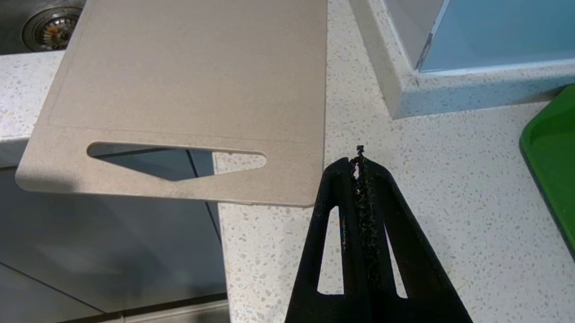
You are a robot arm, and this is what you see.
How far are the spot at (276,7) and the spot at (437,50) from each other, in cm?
Best guess: 20 centimetres.
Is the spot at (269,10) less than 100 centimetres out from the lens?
yep
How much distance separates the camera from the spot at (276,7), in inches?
Looks like 18 inches.
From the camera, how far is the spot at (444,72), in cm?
Maybe 38 centimetres.
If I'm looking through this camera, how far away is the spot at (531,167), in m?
Looks like 0.39 metres.
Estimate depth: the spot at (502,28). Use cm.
Approximately 35 centimetres.
